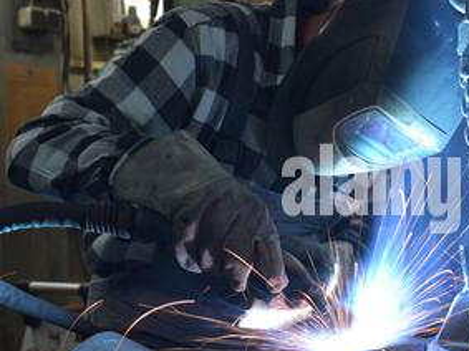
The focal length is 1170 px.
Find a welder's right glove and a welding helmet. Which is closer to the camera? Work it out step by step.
Welder's right glove: pixel (203, 211), depth: about 149.0 cm
Welding helmet: pixel (378, 76), depth: about 171.8 cm
Depths: 149.0 < 171.8
Closer: welder's right glove
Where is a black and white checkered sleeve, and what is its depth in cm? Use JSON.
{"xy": [123, 108], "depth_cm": 187.4}
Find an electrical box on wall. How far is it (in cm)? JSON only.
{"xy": [38, 19], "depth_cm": 324.7}
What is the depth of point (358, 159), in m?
1.843
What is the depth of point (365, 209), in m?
2.354
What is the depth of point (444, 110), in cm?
179.3
